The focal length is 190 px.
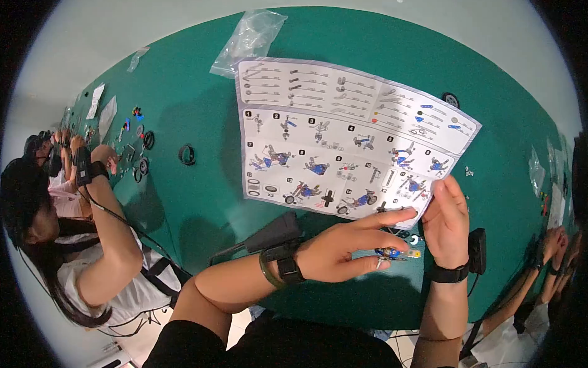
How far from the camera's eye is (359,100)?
0.458 ft

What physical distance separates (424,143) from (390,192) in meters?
0.072

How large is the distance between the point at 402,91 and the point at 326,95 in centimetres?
6.4

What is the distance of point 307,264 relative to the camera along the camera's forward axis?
0.687ft

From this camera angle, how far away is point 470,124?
117 mm

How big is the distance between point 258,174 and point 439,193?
8.33 inches

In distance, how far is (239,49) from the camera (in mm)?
285

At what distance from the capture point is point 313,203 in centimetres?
22.8

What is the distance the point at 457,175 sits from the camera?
230mm

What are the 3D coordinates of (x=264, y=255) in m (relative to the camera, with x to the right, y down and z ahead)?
(-0.035, 0.087, 0.221)

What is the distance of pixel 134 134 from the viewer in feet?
1.204

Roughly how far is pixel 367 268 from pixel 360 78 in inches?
7.40

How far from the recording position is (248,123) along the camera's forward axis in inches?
6.82

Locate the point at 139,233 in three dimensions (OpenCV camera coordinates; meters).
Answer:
(-0.375, 0.122, 0.343)

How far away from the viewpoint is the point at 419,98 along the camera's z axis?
12.2 centimetres

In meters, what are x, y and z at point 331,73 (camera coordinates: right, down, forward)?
(0.028, -0.083, 0.126)
